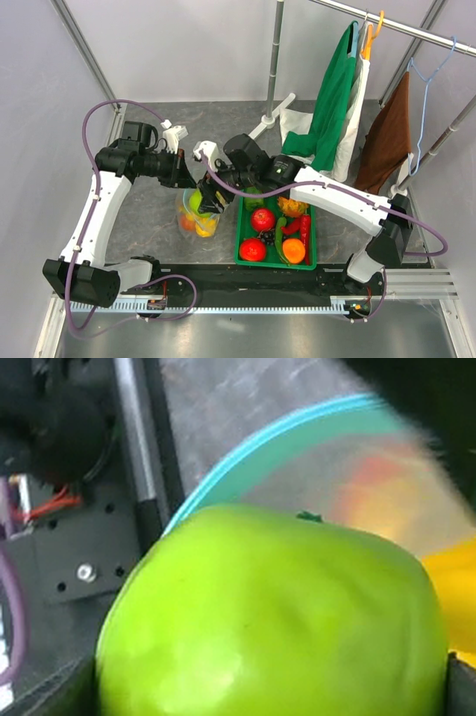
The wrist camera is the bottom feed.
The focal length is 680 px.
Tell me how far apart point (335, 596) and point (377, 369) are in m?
0.041

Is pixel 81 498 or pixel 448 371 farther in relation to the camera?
pixel 81 498

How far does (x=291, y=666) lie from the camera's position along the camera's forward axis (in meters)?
0.119

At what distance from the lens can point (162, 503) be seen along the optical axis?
0.425 meters

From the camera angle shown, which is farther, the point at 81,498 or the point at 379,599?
the point at 81,498

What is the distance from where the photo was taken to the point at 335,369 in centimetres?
40.7

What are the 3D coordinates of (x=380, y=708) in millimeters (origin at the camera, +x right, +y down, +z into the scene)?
(26, 31, 121)

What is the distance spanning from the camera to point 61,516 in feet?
1.416

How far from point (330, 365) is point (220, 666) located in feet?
1.049

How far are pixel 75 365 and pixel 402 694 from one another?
378 millimetres

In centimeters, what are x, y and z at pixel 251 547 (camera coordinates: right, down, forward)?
(0.3, 0.2, 13.3)

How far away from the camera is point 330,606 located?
0.125m

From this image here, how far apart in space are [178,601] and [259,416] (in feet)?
0.986

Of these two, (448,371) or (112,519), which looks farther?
(112,519)

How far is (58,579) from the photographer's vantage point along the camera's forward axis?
0.426 meters

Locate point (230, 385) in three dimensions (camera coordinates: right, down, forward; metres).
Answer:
(-0.004, -0.092, 0.425)

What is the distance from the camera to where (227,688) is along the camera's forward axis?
0.385 feet

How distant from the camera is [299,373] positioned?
412 mm

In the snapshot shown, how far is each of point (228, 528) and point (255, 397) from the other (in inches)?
11.50

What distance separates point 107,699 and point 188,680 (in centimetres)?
2.2

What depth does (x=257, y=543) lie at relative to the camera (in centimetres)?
13.4
